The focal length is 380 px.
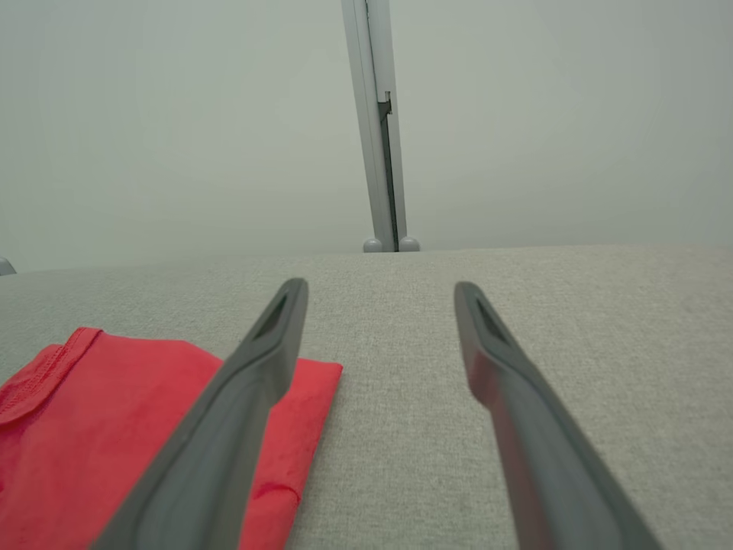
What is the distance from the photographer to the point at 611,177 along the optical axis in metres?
0.58

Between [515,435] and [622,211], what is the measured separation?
69.6cm

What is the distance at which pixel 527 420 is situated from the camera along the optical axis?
6.6 centimetres

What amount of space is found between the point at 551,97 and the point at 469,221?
0.770 feet

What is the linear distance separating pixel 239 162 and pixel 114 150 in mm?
261

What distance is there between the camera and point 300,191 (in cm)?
70.5

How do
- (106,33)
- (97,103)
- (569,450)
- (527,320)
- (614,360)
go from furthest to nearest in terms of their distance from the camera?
(97,103), (106,33), (527,320), (614,360), (569,450)

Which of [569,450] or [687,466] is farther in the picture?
[687,466]

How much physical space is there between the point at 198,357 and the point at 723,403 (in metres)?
0.33

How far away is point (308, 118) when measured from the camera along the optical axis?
631mm

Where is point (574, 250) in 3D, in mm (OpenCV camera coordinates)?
(221, -27, 383)

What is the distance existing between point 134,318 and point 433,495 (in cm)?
31.8

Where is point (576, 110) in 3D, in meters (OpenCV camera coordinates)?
(0.322, -0.253, 0.547)

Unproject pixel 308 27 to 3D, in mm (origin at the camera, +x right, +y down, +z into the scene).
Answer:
(-88, -376, 562)

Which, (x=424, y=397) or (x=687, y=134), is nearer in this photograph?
(x=424, y=397)

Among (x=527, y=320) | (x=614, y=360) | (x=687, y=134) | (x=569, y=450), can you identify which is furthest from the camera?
(x=687, y=134)

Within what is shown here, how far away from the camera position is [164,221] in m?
0.80

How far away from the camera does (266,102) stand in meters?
0.63

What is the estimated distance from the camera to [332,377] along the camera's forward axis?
0.24 m

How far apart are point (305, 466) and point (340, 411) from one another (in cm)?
4.7

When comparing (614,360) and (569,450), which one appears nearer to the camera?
(569,450)

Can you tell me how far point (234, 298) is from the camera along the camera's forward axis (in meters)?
0.37

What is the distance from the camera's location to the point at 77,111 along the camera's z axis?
2.316 ft
